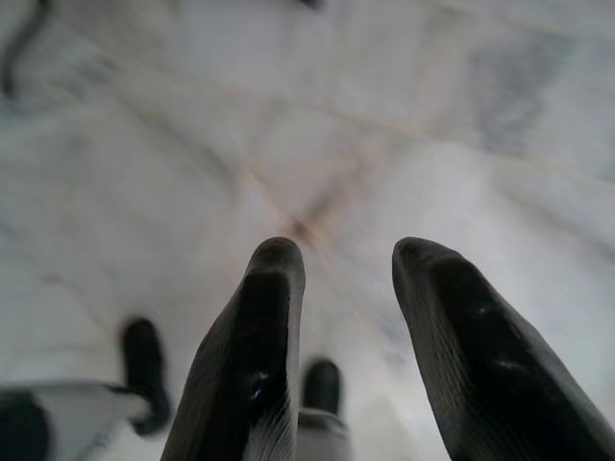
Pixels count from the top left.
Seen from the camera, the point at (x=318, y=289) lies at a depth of 0.69 m.
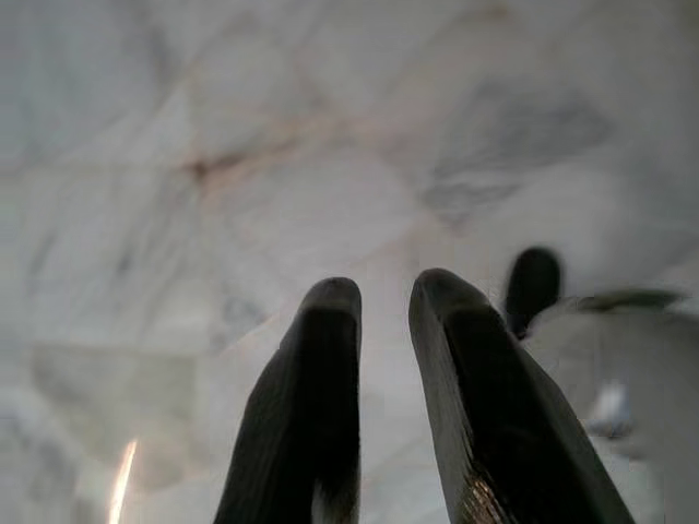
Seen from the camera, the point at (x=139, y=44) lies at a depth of 0.79 m.
